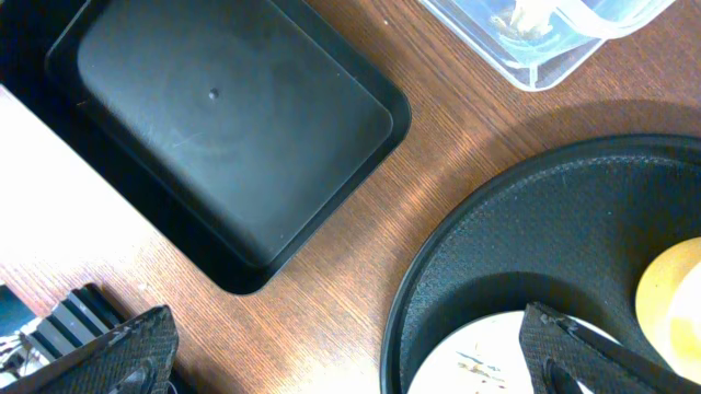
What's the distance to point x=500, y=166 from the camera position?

~27.3 cm

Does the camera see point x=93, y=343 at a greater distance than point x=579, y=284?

no

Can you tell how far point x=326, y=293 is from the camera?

~29.3 cm

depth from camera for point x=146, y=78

~28.3 cm

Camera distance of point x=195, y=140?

~28.5 cm

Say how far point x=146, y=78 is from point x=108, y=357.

~27.5 cm

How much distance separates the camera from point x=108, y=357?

~6.9 cm

